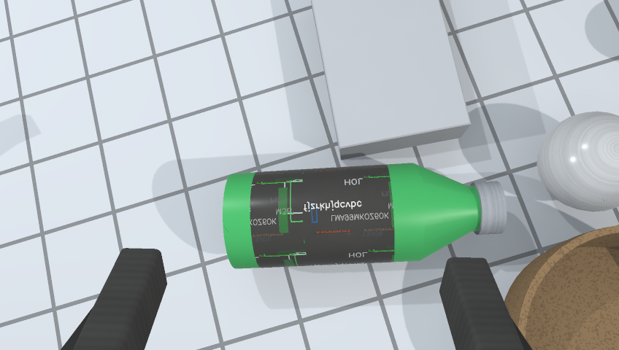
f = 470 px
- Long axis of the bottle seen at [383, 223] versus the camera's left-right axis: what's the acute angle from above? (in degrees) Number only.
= 2
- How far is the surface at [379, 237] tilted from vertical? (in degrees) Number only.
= 56
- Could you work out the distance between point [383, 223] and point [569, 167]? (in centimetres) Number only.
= 10.5
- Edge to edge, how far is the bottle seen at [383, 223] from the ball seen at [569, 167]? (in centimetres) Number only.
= 2.7
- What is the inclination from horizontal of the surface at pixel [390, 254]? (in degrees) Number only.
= 62
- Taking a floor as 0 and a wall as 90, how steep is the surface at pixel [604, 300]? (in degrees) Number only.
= 0
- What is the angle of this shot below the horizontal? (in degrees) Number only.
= 77
